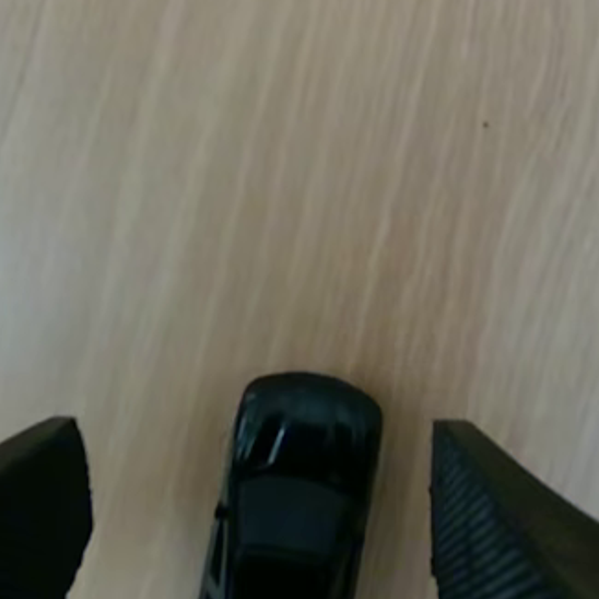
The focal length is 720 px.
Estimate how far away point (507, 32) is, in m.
0.15
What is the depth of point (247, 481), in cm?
12.4
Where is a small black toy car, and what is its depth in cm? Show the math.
Pixel: (286, 539)
Endpoints: (214, 524), (361, 549)
Size in the image = sqrt((361 - 214)^2 + (549 - 524)^2) = 149 px
Physical size ≈ 2.7 cm
Distance = focal length * physical size / size in the image = 720 * 2.7 / 149 = 13.0 cm
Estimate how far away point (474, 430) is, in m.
0.12
